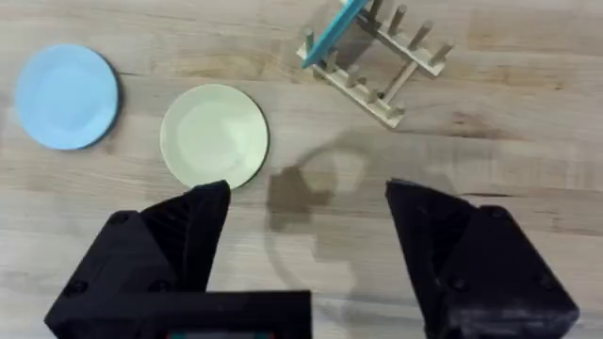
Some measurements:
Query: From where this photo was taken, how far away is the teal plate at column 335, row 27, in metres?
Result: 0.258 metres.
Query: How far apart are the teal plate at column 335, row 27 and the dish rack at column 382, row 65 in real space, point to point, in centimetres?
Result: 11.9 centimetres.
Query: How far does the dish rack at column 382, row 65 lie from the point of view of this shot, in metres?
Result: 0.361 metres.
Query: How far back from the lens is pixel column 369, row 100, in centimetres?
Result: 34.3 centimetres.
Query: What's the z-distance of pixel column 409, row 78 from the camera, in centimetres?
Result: 35.9 centimetres.
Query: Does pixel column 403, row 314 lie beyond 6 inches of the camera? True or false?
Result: True.
